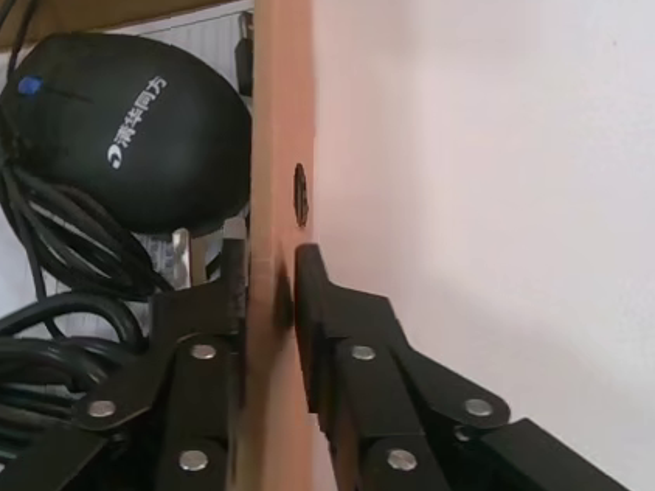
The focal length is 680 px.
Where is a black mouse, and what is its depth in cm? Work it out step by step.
Pixel: (129, 120)
Edge pixels: (93, 197), (182, 50)
Size in pixels = sqrt((182 - 93)^2 + (197 - 50)^2) = 172 px
True size ≈ 5.2 cm
Distance from the camera = focal length * true size / size in pixels = 680 * 5.2 / 172 = 20.6 cm
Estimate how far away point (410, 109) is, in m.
0.204
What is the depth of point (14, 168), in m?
0.204
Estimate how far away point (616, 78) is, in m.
0.186
